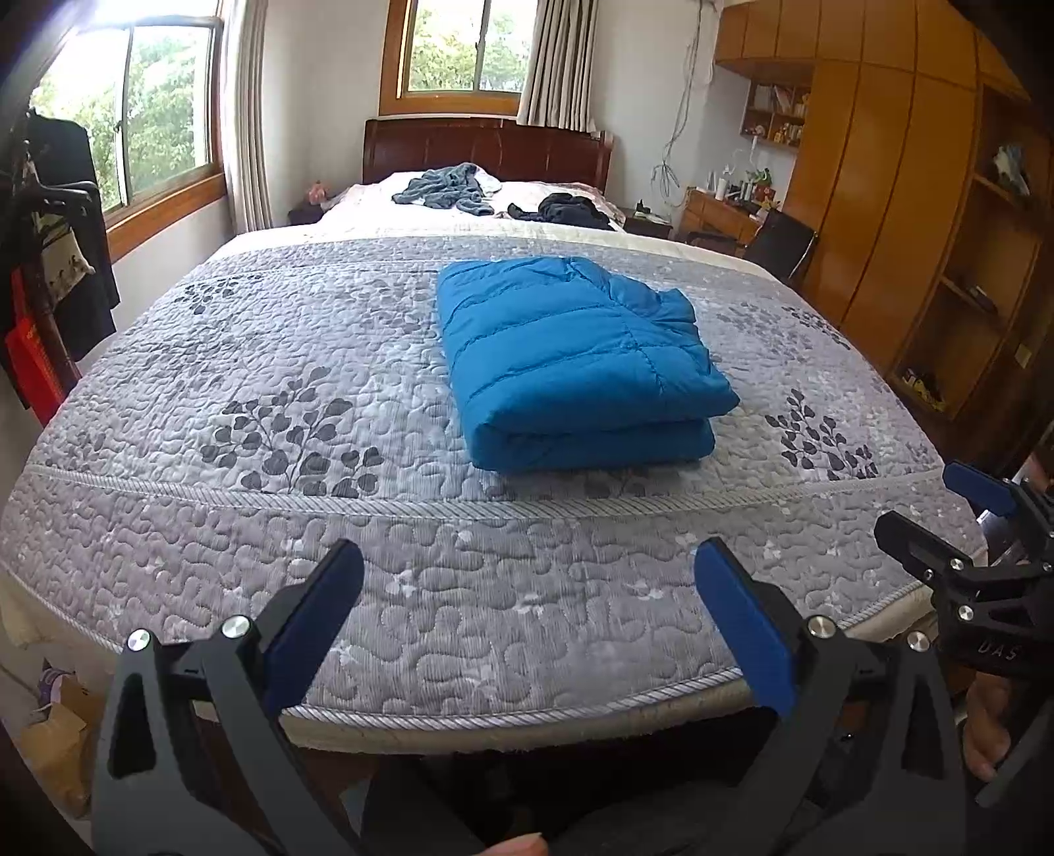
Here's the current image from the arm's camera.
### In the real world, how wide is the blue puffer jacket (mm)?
Around 220 millimeters.

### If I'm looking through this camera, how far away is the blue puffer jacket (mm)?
Around 288 millimeters.

